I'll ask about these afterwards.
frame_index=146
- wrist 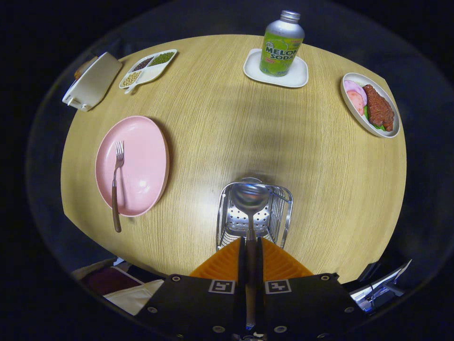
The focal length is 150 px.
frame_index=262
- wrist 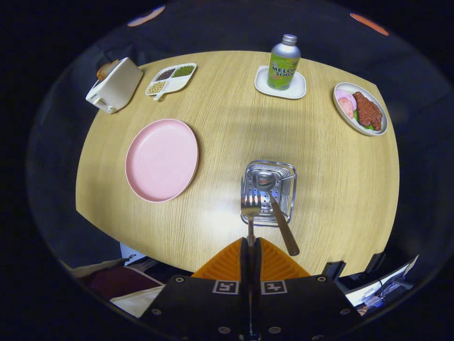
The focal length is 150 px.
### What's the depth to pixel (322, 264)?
I'd say 234 mm.

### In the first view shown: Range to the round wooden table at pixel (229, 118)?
It's roughly 254 mm from the lens.

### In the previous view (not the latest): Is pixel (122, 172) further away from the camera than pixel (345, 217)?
yes

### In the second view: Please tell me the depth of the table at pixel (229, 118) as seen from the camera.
Depth: 335 mm.

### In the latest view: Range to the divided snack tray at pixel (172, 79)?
It's 372 mm away.

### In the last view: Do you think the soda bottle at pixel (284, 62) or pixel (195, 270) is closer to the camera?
The soda bottle at pixel (284, 62) is in front.

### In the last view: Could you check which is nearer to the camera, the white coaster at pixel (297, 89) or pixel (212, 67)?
The closer one is the white coaster at pixel (297, 89).

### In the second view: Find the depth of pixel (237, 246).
Maybe 113 mm.

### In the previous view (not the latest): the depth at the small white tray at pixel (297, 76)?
About 236 mm from the camera.

